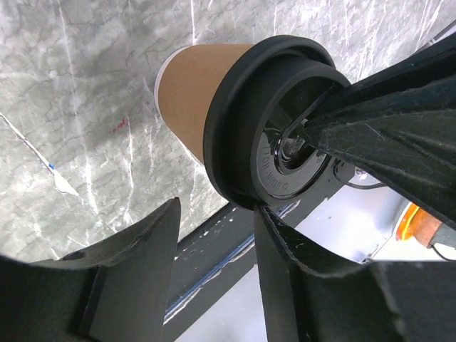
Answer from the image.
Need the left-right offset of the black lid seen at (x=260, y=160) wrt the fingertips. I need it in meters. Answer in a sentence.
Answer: Measured left/right from the fingertips, the black lid sits 0.021 m to the right.
